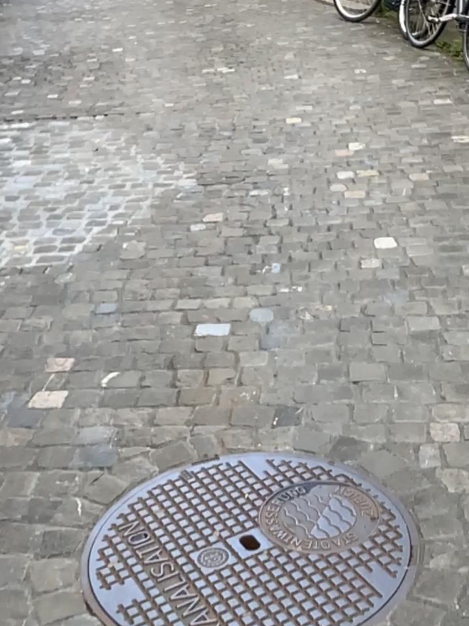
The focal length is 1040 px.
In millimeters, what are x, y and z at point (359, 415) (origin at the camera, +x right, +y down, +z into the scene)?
(328, 265, 2775)

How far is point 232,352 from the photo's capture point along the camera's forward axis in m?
3.18

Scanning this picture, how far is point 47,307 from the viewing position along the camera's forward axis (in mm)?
3576

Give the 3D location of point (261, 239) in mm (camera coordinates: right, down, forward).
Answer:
(105, -283, 4023)

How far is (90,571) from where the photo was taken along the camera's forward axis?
2267mm

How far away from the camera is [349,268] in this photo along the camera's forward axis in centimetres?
369

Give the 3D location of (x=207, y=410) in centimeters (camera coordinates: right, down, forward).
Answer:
(-7, 26, 286)

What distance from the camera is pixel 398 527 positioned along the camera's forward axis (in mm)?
2321

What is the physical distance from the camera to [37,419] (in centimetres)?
286

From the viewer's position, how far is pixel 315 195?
4447 mm

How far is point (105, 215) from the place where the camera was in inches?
175

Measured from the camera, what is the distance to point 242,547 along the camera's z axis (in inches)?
91.1
